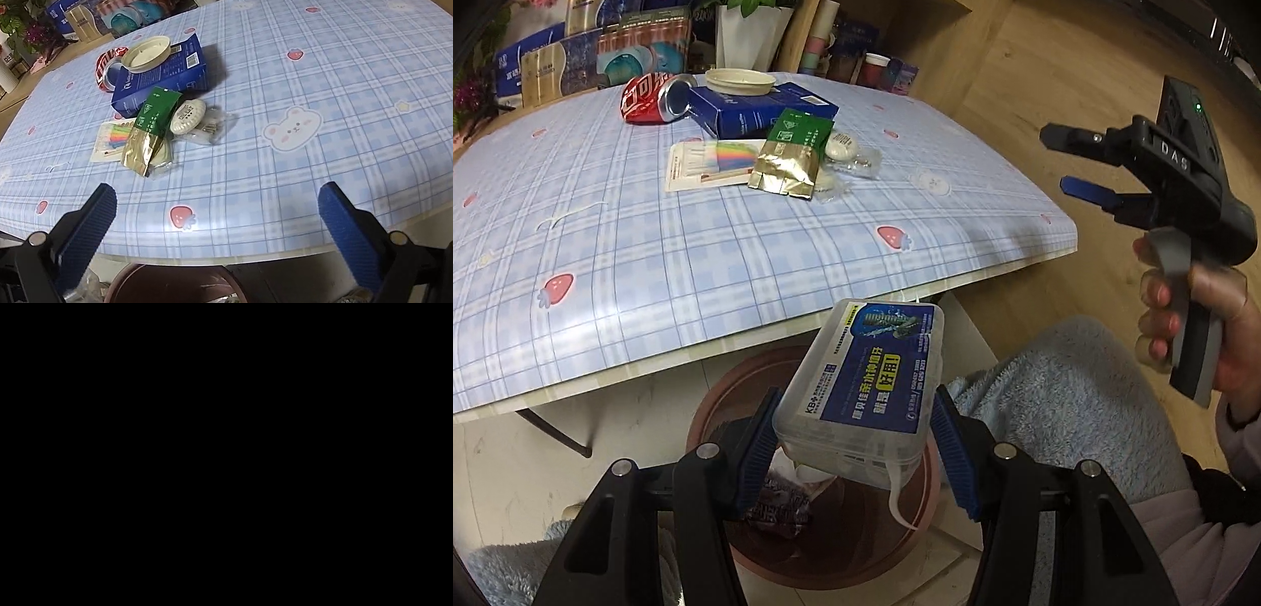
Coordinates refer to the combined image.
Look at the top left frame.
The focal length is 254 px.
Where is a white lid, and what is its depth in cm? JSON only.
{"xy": [146, 51], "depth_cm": 43.2}
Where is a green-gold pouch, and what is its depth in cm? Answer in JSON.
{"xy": [152, 130], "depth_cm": 30.0}
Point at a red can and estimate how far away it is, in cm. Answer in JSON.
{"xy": [108, 65], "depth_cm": 42.9}
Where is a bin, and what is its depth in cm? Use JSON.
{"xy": [118, 287], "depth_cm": 34.5}
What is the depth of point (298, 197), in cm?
21.7
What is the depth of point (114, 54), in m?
0.485
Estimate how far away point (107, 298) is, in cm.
32.5
